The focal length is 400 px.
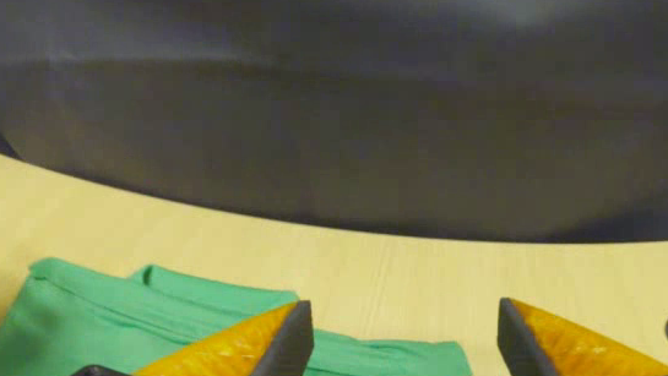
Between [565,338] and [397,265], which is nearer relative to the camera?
[565,338]

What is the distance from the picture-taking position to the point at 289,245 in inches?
15.10

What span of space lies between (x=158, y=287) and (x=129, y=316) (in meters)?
0.05

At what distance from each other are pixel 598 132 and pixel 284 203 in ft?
1.01

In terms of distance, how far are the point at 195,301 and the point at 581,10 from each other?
0.40 m

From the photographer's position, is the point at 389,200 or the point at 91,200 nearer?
the point at 389,200

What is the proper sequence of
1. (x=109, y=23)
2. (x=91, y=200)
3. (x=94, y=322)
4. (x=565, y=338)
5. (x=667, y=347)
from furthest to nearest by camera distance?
(x=91, y=200) → (x=109, y=23) → (x=94, y=322) → (x=667, y=347) → (x=565, y=338)

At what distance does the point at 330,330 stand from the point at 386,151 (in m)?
0.18

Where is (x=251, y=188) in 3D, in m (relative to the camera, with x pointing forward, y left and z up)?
(0.401, 0.085, -0.001)

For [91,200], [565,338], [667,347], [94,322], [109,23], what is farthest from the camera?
[91,200]

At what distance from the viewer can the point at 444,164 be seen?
32.6 centimetres

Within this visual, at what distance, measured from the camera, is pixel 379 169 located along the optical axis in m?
0.35

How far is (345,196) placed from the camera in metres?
0.38

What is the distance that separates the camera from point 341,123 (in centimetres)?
32.4

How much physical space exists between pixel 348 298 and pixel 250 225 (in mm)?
144

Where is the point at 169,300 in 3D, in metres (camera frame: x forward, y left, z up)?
(0.313, 0.147, -0.115)

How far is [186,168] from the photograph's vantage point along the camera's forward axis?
0.41 meters

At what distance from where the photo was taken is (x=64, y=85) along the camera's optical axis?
377 mm

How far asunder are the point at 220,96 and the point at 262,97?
0.04 metres

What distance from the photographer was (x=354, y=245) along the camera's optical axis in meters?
0.38

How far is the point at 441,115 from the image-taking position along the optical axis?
296 millimetres

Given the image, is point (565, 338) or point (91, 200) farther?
point (91, 200)

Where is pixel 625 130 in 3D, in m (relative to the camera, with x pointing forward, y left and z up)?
(0.258, -0.241, 0.048)
